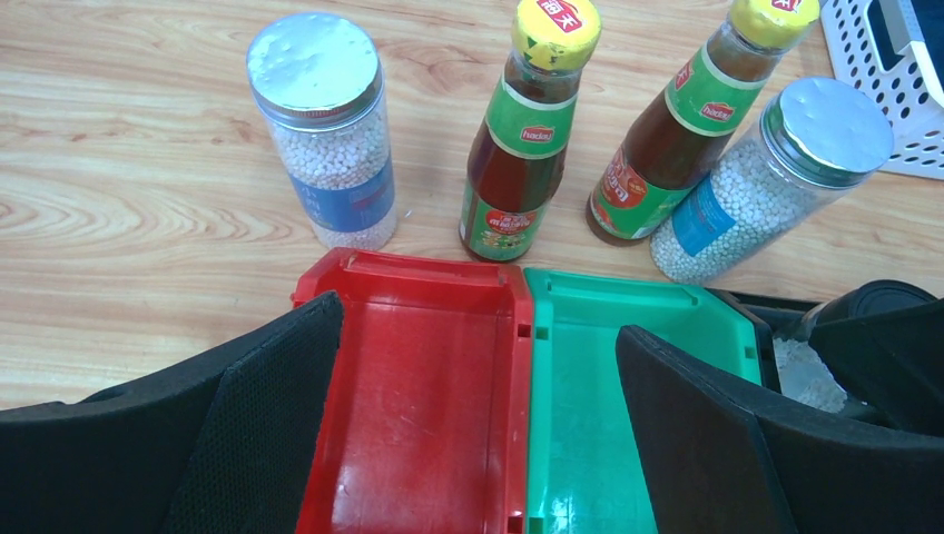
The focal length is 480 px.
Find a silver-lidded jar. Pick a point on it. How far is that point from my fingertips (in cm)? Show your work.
Where the fingertips would meet: at (478, 331), depth ≈ 14.9 cm
Silver-lidded jar: at (313, 60), depth ≈ 20.7 cm
Ahead = object depth - fingertip depth = 20.7 - 14.9 = 5.8 cm
Right of the fingertips ≈ -7.2 cm
Down from the fingertips ≈ -11.0 cm
Straight-line distance = sqrt(ahead^2 + right^2 + down^2) = sqrt(5.8^2 + (-7.2)^2 + (-11.0)^2) = 14.4 cm
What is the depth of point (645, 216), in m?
0.313
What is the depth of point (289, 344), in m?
0.113
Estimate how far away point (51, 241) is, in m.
0.316
